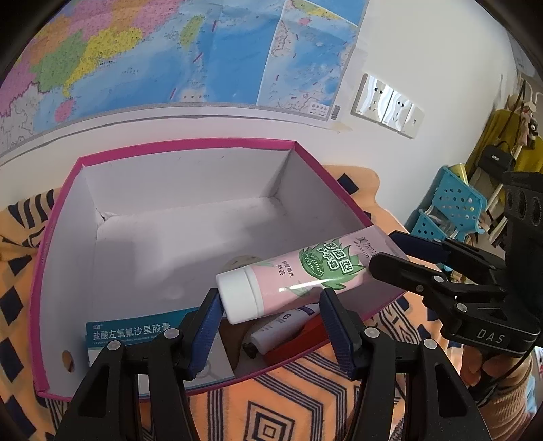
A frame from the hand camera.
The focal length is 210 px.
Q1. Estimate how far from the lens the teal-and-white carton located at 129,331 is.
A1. about 11.8 cm

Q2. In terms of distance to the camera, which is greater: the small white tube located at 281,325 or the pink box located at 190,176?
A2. the pink box

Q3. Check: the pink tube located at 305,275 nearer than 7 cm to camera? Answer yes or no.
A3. no

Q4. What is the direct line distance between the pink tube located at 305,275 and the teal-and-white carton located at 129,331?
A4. about 13.6 cm

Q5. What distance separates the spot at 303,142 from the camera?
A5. about 31.5 cm

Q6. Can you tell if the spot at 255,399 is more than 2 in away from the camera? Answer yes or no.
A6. yes

